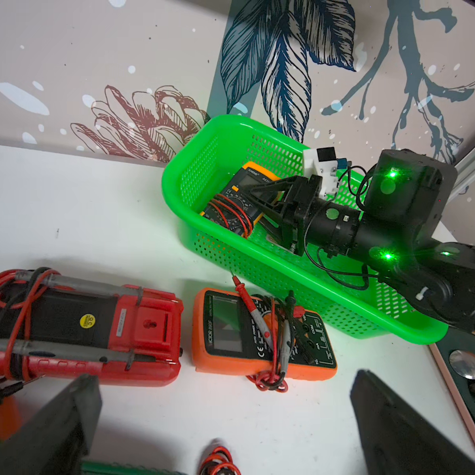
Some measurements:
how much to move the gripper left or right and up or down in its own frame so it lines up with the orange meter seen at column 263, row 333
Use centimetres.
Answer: 3.8 to the right and 12.8 down
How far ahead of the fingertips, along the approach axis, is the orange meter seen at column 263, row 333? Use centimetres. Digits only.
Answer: 14.3
